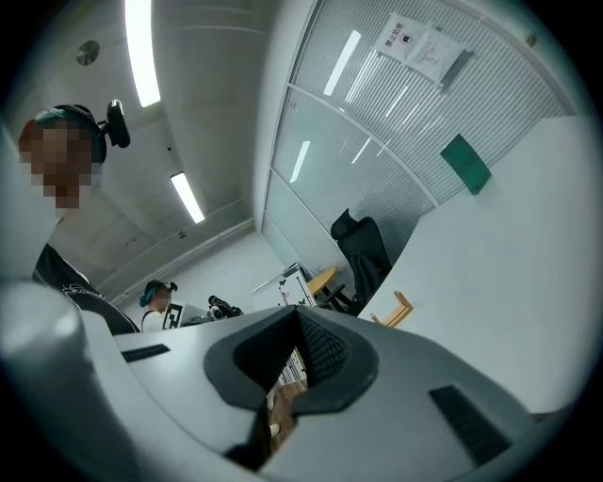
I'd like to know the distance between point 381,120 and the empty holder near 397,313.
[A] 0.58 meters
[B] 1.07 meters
B

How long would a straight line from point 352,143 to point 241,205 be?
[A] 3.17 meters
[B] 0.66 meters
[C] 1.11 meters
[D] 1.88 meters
A

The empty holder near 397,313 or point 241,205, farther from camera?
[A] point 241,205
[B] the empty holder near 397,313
A

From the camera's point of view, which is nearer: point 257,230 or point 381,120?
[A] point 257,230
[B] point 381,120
B

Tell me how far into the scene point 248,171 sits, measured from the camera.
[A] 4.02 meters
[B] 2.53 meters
B

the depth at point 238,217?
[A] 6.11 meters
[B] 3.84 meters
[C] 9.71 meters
B

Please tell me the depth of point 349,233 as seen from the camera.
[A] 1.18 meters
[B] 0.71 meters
A

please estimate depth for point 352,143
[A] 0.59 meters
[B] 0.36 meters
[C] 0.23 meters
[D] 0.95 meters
D

